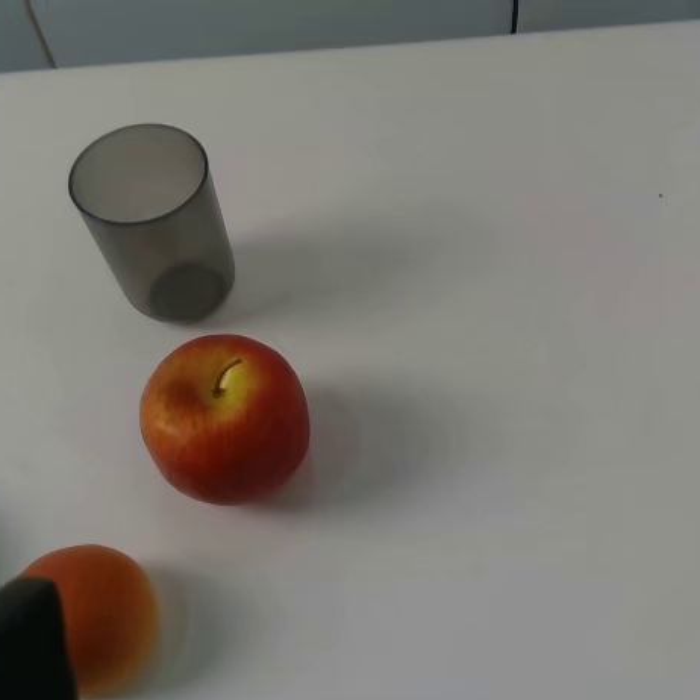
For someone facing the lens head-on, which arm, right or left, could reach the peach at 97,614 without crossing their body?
right

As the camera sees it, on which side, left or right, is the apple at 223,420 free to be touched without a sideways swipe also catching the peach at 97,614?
right

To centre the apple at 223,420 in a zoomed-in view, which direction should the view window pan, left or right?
left

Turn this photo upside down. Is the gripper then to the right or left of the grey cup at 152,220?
left

